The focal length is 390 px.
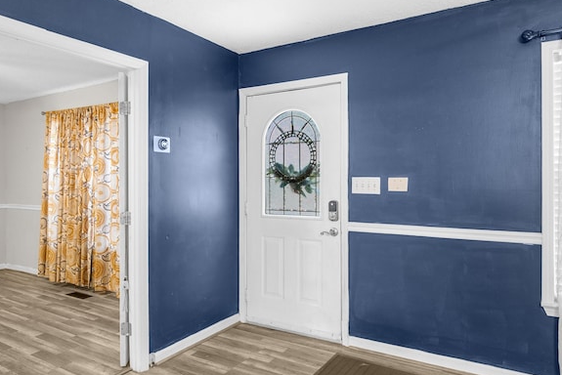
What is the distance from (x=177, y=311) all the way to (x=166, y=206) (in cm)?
83

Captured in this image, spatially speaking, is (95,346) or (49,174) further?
(49,174)

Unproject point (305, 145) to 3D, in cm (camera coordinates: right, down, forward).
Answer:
(21, -36, 339)

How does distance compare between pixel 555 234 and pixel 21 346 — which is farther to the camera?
pixel 21 346

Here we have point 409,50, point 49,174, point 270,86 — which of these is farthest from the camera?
point 49,174

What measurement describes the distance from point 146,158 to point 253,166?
111 cm

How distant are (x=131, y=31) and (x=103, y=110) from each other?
7.50ft

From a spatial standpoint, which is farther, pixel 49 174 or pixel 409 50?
pixel 49 174

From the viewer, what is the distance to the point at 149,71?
283 cm

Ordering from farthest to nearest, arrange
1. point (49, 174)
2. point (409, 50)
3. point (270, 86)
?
point (49, 174) → point (270, 86) → point (409, 50)

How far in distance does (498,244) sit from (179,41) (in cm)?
277

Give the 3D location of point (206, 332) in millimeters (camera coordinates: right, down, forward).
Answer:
(-635, 1242, 3329)

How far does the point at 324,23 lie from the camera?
3.06 meters

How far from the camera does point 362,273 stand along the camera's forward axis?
3149mm

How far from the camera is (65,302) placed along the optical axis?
4306 millimetres

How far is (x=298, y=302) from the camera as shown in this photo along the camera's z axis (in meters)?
3.42

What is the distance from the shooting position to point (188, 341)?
3.14 meters

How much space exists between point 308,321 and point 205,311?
89 centimetres

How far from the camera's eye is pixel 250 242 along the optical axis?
368cm

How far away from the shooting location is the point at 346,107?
10.5 feet

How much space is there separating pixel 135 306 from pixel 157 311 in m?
0.21

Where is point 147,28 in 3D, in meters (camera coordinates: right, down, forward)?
(-0.96, -1.13, 2.81)

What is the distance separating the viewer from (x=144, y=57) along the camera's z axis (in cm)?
280
